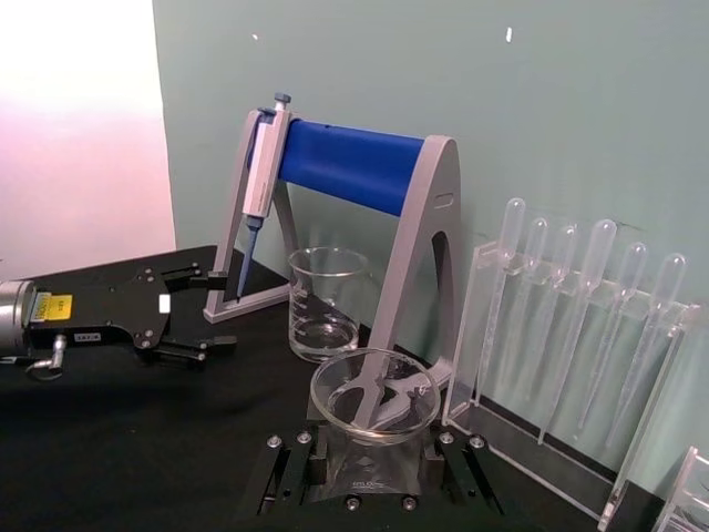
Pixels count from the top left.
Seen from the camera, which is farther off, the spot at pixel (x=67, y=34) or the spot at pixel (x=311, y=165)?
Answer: The spot at pixel (x=67, y=34)
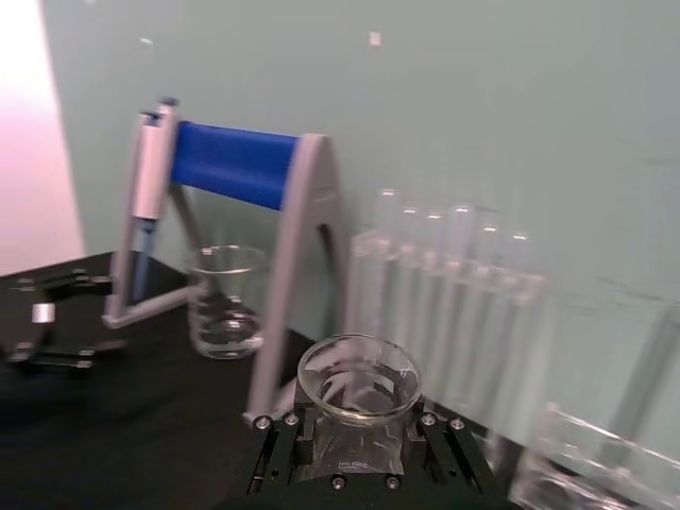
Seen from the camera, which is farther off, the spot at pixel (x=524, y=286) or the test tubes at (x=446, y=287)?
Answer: The test tubes at (x=446, y=287)
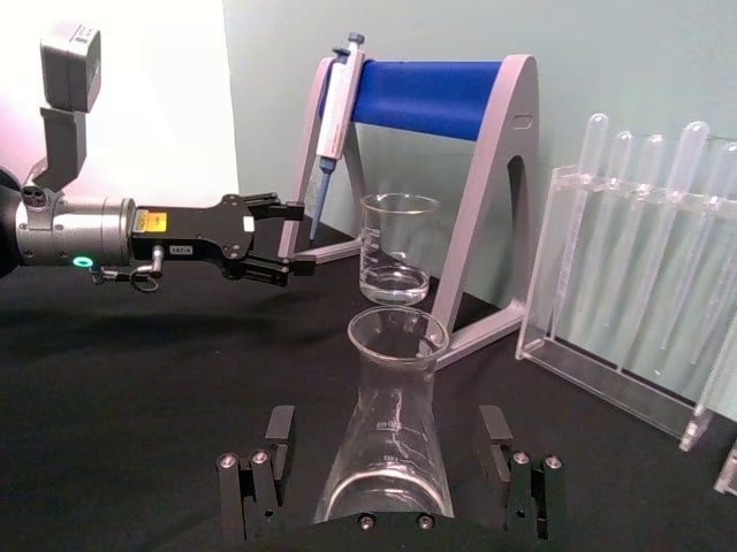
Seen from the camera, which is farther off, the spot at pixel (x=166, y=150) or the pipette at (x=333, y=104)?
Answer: The spot at pixel (x=166, y=150)
